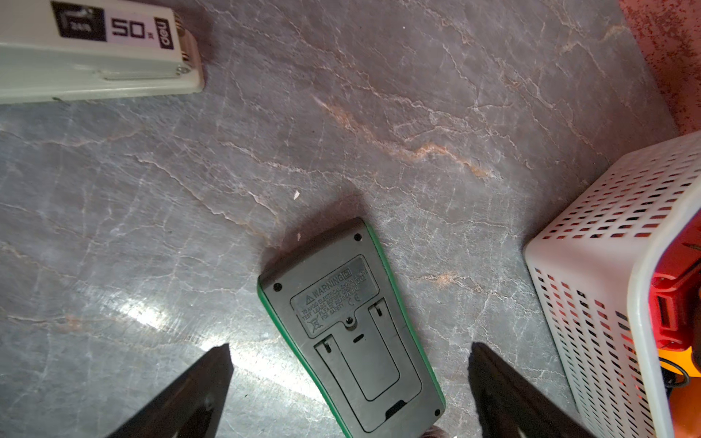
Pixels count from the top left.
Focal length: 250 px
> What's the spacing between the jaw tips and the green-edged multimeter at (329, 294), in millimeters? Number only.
71
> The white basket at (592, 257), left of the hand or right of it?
right
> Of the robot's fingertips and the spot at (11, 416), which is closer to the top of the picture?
the robot's fingertips
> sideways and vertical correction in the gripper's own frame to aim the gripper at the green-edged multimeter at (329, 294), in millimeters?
left: 12, down: 30
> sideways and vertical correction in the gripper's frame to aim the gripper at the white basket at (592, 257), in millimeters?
right: 187, down: 23
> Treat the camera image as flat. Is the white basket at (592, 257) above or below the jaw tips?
above
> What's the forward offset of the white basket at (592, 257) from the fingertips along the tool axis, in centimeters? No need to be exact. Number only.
9
